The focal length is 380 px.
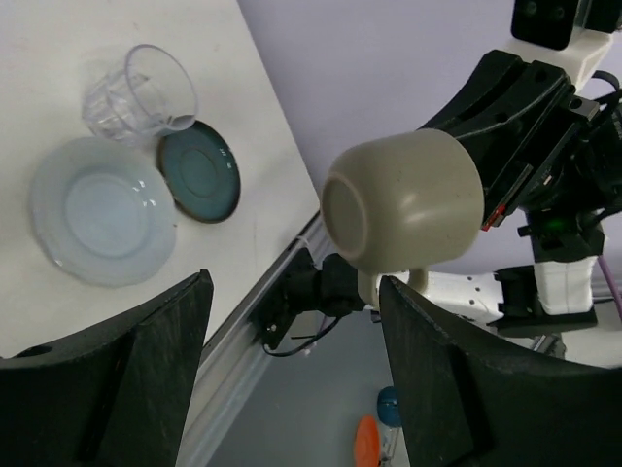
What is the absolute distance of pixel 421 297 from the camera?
4.63 inches

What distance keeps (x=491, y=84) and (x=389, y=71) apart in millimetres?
479

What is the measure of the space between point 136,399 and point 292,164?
26.10 inches

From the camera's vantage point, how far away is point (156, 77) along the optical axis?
371mm

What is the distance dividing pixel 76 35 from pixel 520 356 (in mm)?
487

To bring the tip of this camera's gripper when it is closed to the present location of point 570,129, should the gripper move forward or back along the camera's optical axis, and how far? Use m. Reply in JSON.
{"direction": "forward", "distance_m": 0.075}

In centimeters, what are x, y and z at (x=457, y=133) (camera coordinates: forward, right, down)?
(22.1, 8.6, -6.0)

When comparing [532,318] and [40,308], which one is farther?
[532,318]

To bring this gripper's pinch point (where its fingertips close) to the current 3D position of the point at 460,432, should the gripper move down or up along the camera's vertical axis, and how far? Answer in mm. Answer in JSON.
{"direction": "down", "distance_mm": 19}

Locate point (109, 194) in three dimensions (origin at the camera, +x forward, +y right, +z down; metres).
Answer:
(0.386, -0.205, -0.043)

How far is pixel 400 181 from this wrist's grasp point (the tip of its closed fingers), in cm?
5.8

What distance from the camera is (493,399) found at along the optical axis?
58 millimetres

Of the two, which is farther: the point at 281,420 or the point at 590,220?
the point at 281,420

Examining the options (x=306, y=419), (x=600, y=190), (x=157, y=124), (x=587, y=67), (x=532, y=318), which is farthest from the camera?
(x=306, y=419)

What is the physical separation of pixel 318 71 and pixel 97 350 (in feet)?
2.364

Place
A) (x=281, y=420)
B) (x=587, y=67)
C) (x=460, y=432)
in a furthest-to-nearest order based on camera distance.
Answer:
1. (x=281, y=420)
2. (x=587, y=67)
3. (x=460, y=432)

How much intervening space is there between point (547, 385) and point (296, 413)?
61.0cm

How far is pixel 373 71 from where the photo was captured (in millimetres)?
676

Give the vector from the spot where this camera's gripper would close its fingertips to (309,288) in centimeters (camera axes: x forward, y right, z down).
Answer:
(42.8, 0.6, 6.2)

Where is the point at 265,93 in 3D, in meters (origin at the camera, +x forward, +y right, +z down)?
(0.693, -0.080, -0.259)

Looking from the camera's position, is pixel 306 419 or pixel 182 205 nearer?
pixel 182 205

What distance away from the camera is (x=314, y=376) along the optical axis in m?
0.659

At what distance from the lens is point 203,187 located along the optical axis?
1.661 ft

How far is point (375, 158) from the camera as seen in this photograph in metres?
0.156

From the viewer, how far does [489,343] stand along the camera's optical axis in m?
0.081

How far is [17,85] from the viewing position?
33.7 centimetres

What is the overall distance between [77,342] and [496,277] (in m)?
0.577
